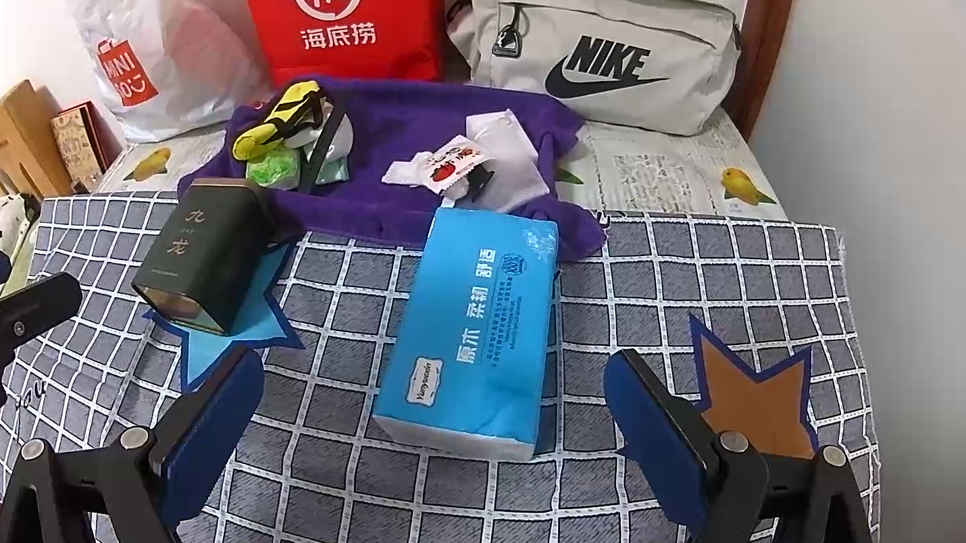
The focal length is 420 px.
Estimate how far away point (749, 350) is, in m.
0.250
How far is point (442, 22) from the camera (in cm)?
48.3
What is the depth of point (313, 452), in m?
0.235
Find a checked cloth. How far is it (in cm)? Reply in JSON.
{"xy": [358, 516], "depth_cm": 20.9}
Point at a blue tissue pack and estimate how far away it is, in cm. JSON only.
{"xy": [472, 326], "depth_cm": 23.0}
